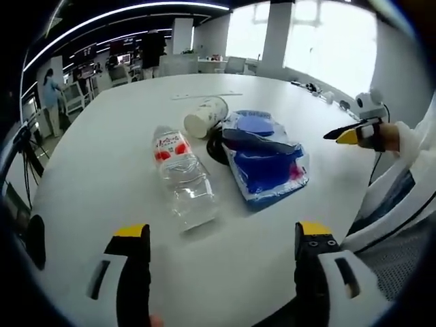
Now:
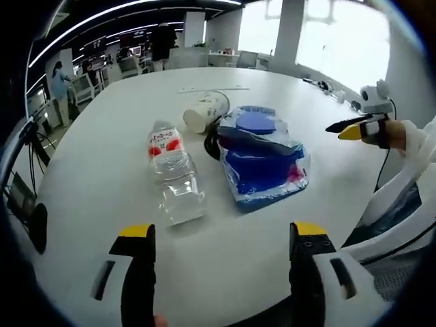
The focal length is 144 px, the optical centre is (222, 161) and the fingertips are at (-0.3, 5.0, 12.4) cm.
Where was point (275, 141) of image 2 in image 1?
[278, 141]
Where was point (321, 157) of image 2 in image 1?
[317, 155]
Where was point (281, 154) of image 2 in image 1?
[284, 154]
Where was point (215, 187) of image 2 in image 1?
[223, 188]
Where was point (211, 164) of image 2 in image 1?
[216, 167]
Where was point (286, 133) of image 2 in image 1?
[284, 134]
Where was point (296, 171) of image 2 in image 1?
[296, 169]
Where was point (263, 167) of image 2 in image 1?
[268, 166]
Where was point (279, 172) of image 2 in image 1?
[282, 170]
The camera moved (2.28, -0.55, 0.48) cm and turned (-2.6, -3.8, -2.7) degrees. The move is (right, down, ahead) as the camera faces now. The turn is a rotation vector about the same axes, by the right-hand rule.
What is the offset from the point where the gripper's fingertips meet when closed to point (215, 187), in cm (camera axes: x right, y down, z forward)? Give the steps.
In image 1: (223, 188)
Lens distortion: small
With the camera's turn undone = (223, 188) rotated by (2.6, 3.8, 2.7) degrees = (231, 182)
Shift in x = 231 - 215 = 16 px
Pixels from centre = 231 - 222 = 9 px
Depth = (focal length · move right - pixels from centre · move ahead) / shift = (144 · 2.28 - 9 · 0.48) / 16 = (328.32 - 4.32) / 16 = 324 / 16 = 20.2 cm
Right of the camera = (x - centre x) · depth / focal length = (215 - 222) · 20.2 / 144 = -1.0 cm
Down from the camera = (y - centre y) · depth / focal length = (187 - 161) · 20.2 / 144 = 3.6 cm
From the fingertips = (right, down, depth) - fingertips = (-1.0, 3.6, 20.2) - (-0.3, 5.0, 12.4) = (-0.7, -1.4, 7.8) cm
Is that point where the fingertips would close? no
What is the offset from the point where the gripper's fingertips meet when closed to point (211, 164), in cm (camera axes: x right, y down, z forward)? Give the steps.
In image 1: (216, 167)
Lens distortion: small
With the camera's turn undone = (216, 167) rotated by (2.6, 3.8, 2.7) degrees = (225, 160)
Shift in x = 225 - 211 = 14 px
Pixels from centre = 225 - 222 = 3 px
Depth = (focal length · move right - pixels from centre · move ahead) / shift = (144 · 2.28 - 3 · 0.48) / 14 = (328.32 - 1.44) / 14 = 326.88 / 14 = 23.3 cm
Right of the camera = (x - centre x) · depth / focal length = (211 - 222) · 23.3 / 144 = -1.8 cm
Down from the camera = (y - centre y) · depth / focal length = (164 - 161) · 23.3 / 144 = 0.5 cm
From the fingertips = (right, down, depth) - fingertips = (-1.8, 0.5, 23.3) - (-0.3, 5.0, 12.4) = (-1.5, -4.5, 10.9) cm
Is that point where the fingertips would close? no
